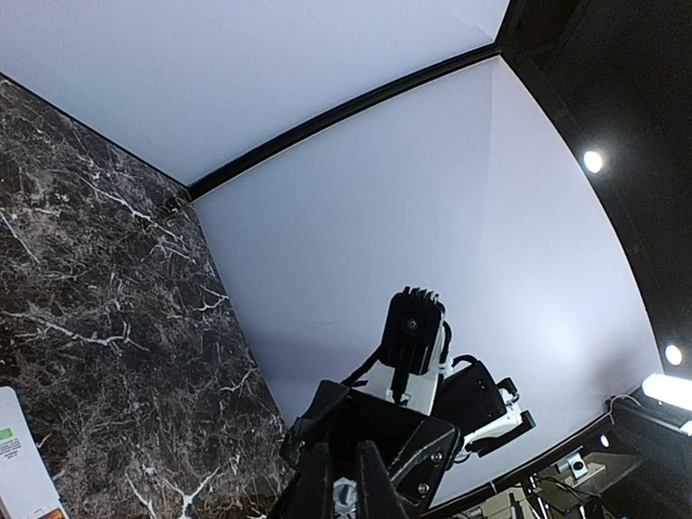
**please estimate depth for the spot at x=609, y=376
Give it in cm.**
72.5

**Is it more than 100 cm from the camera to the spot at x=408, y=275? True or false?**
false

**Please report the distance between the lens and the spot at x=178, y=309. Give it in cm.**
58.5

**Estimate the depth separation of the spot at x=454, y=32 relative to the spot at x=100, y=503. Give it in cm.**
53.3

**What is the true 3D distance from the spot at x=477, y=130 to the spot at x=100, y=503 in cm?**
102.8

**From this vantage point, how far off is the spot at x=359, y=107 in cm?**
91.2

